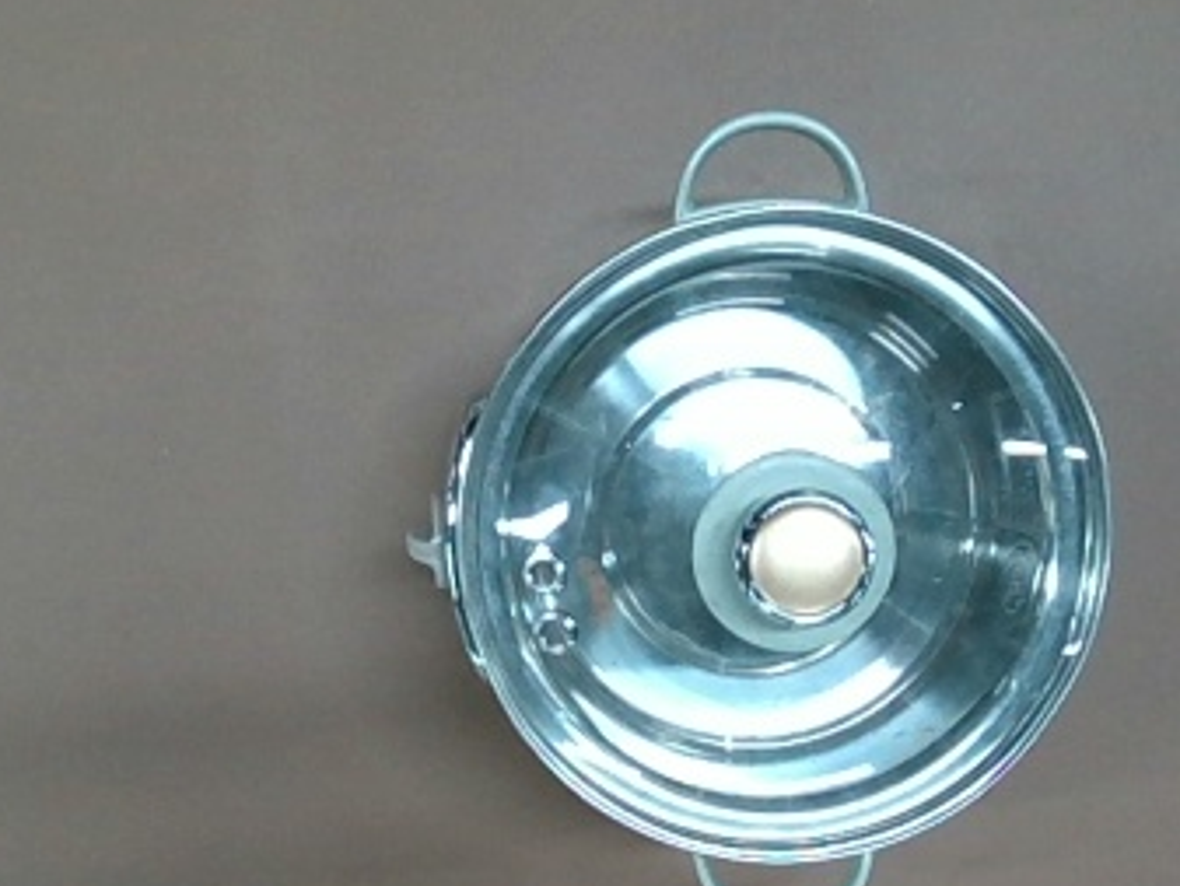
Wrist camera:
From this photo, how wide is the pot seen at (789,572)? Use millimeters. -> about 240 mm
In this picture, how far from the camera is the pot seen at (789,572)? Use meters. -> about 0.446 m
